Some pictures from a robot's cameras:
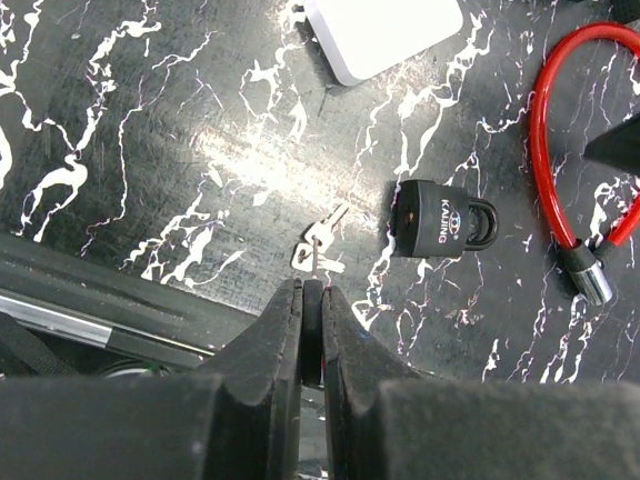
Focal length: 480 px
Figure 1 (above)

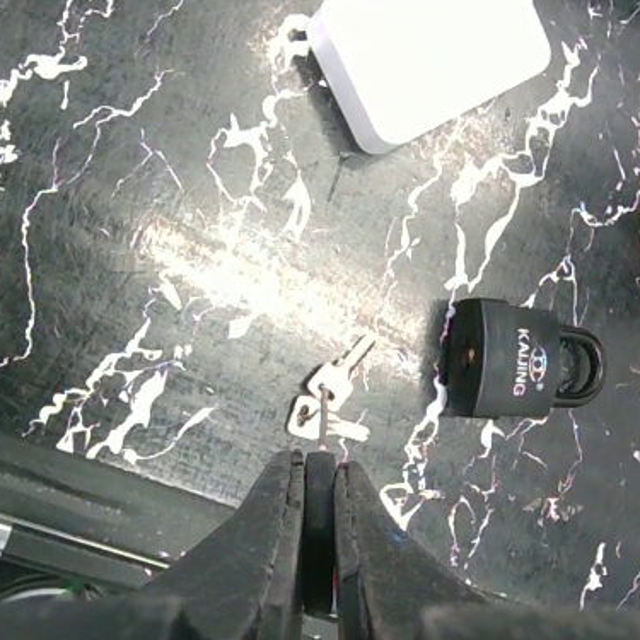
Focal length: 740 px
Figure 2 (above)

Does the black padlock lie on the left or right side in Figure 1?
right

